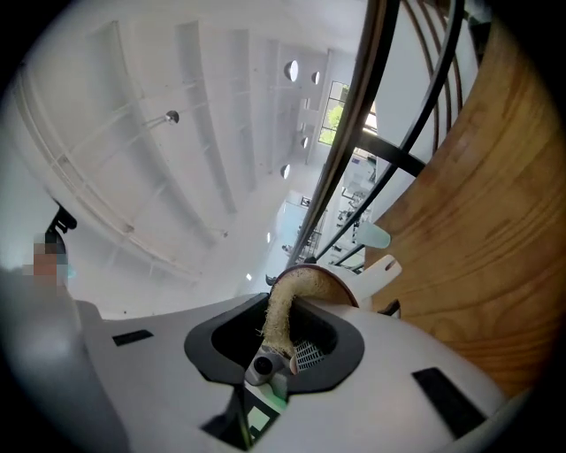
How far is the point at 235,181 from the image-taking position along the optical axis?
4.036m

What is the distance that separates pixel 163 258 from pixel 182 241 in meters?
0.655

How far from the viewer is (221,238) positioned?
424.4cm

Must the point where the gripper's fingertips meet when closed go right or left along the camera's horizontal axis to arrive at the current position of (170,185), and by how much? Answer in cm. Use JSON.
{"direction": "left", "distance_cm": 229.9}

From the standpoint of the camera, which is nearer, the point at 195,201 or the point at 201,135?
the point at 201,135

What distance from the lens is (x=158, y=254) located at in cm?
245.1

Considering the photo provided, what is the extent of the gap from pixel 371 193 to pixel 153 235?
3.578 metres

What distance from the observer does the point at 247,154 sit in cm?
393.0

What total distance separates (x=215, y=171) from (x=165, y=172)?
1331 mm

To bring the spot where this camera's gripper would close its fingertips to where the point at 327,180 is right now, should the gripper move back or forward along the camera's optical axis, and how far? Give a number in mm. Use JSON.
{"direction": "forward", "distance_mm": 454}

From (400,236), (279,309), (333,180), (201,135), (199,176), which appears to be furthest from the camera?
(199,176)

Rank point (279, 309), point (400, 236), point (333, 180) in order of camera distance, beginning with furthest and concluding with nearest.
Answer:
point (333, 180)
point (400, 236)
point (279, 309)

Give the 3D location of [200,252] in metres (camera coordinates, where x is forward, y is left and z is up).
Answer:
(3.662, 2.351, -0.746)

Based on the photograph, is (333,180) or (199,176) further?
(199,176)

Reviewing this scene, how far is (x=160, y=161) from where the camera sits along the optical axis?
6.398 feet

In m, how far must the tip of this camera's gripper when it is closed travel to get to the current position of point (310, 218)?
0.754

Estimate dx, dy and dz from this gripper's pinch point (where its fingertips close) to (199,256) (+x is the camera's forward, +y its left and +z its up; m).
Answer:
(3.549, 2.377, -0.801)

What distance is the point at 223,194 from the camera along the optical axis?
3.820 meters

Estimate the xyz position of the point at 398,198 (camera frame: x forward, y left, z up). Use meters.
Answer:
(0.394, -0.441, 0.107)

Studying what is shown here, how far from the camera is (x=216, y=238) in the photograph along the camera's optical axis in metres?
4.124

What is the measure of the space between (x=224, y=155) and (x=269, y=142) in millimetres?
1950

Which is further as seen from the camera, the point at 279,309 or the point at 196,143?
the point at 196,143

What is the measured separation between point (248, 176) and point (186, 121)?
259.5cm

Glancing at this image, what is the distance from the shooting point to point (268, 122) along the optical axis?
381.7 centimetres

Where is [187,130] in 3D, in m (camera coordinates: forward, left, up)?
(2.114, 1.916, 2.031)

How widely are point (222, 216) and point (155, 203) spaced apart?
6.790 feet

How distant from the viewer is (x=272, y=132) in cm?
421.0
